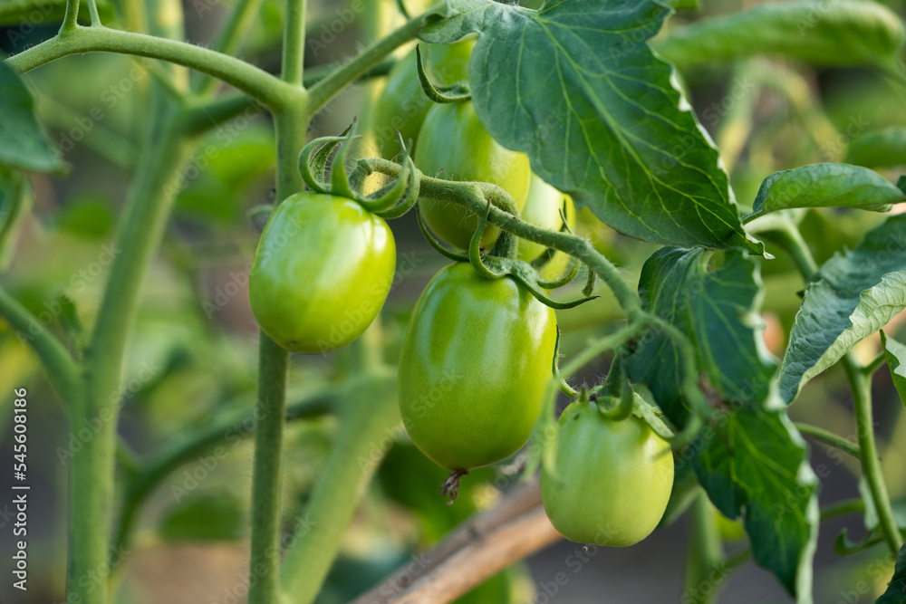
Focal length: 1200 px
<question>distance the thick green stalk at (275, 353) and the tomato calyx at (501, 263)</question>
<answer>approx. 8.1 centimeters</answer>
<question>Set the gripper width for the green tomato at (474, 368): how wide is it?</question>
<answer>approx. 4.5 centimeters</answer>
